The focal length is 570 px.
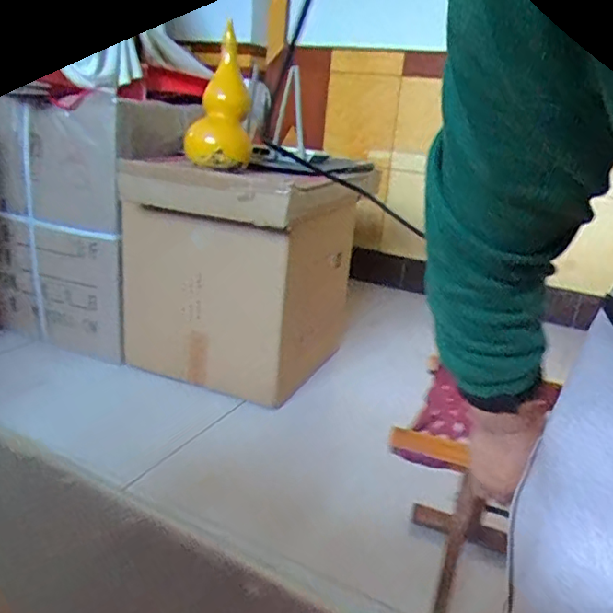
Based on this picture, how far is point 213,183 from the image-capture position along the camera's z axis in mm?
1024

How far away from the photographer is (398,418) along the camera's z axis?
1381mm

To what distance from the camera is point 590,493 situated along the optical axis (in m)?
0.366

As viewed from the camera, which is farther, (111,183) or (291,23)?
(291,23)

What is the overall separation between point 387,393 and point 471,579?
0.568 metres

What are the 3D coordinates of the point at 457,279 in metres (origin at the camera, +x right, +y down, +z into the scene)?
(0.110, -0.020, 0.416)

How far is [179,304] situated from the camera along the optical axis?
118.2cm

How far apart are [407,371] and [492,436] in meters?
0.908

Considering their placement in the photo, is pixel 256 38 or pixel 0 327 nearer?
pixel 0 327

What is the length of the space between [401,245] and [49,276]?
3.906 ft

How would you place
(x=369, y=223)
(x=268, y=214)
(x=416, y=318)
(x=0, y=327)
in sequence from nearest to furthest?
(x=268, y=214), (x=0, y=327), (x=416, y=318), (x=369, y=223)

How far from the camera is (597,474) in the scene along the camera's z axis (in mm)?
364

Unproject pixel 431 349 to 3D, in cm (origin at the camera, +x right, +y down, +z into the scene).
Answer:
(32.7, 11.2, 149.6)

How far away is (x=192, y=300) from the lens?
1175 mm

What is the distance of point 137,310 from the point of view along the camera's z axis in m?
1.197

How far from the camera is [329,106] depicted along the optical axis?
6.099ft

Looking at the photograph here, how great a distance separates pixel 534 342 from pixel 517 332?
1.20 inches

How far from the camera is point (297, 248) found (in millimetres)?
1088

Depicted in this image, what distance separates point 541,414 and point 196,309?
796mm

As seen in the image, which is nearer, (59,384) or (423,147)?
(59,384)

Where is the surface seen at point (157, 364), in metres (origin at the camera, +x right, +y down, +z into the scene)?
(-0.328, 0.129, 1.261)

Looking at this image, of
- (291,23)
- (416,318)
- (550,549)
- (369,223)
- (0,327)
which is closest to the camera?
(550,549)

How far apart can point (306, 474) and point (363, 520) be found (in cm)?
19.4
